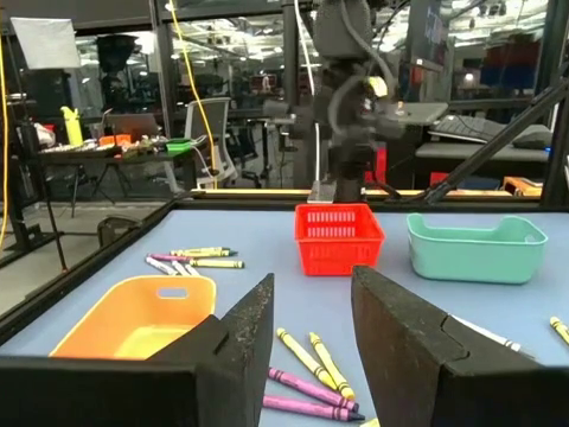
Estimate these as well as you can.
### is the surface at (x=560, y=102) closer than 26 cm to the camera
no

### What is the depth value of the surface at (x=81, y=34)?
337.6 cm

### Looking at this photo, what's the depth of the surface at (x=414, y=271)?
51.1 cm

### Determine the distance from the surface at (x=81, y=34) to the surface at (x=68, y=46).
27.3 cm

### For this image, determine the depth of the surface at (x=267, y=304).
7.9 cm

### Please report the distance between the lens and the surface at (x=68, y=46).
318.2 cm

### which one closer to camera, the surface at (x=438, y=278) or the surface at (x=20, y=21)?
the surface at (x=438, y=278)

